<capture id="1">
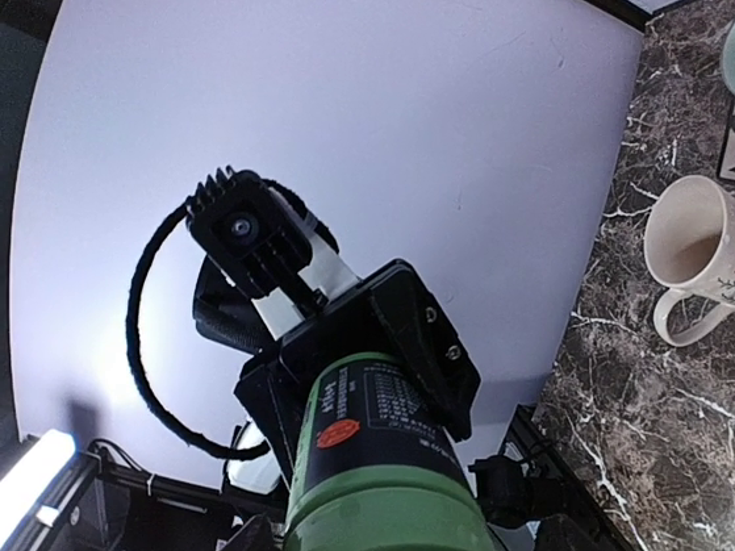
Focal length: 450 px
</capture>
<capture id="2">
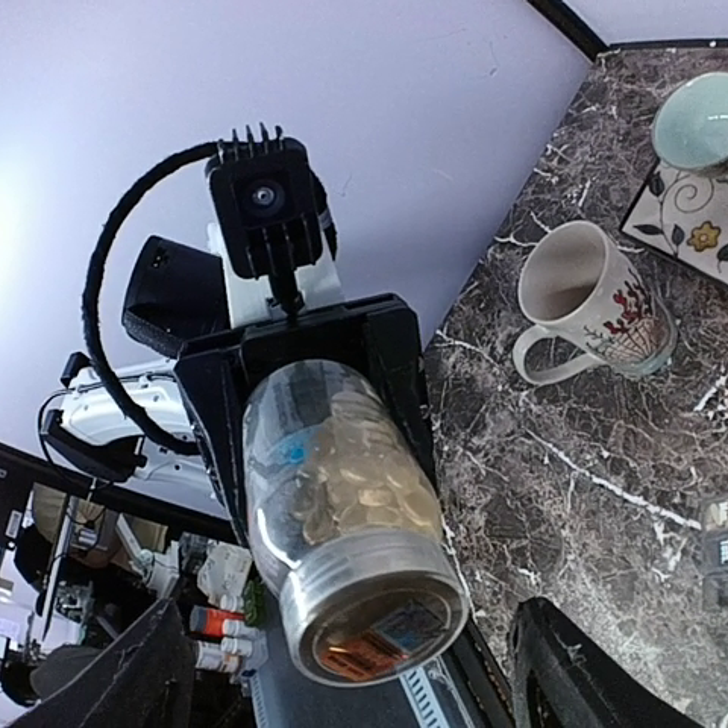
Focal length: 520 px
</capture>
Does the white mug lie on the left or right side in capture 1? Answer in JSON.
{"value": "right"}

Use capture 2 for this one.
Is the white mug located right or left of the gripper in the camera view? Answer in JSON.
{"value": "right"}

